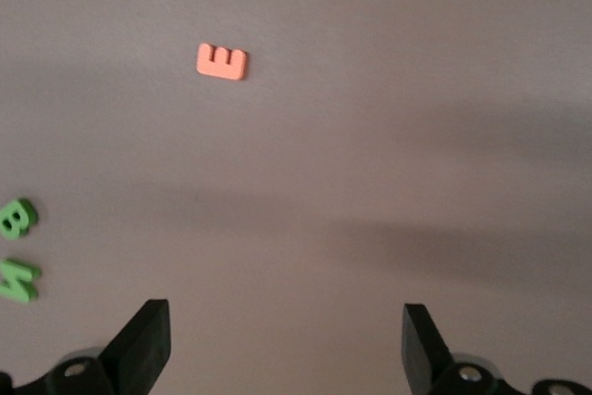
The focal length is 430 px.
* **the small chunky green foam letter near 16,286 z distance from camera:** 350 mm
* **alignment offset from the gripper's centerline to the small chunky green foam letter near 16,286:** 233 mm to the left and 54 mm down
